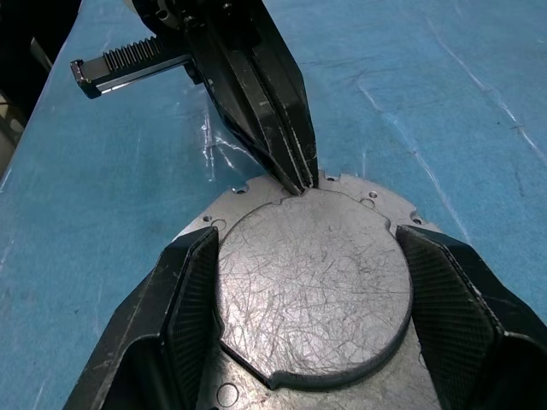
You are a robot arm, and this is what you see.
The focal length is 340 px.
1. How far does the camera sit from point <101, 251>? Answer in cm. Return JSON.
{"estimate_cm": 15.7}
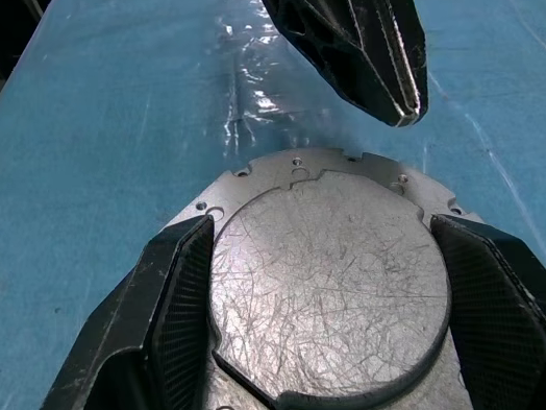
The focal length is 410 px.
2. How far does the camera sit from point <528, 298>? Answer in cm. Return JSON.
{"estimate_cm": 6.6}
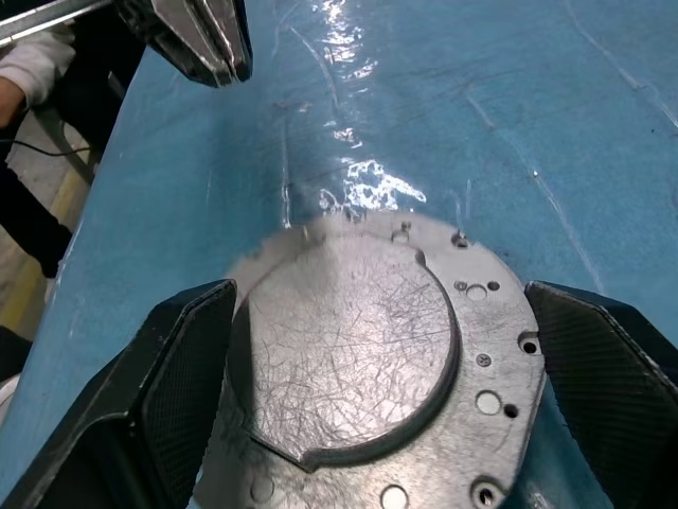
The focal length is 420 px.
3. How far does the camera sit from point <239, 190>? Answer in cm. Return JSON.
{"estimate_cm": 21.5}
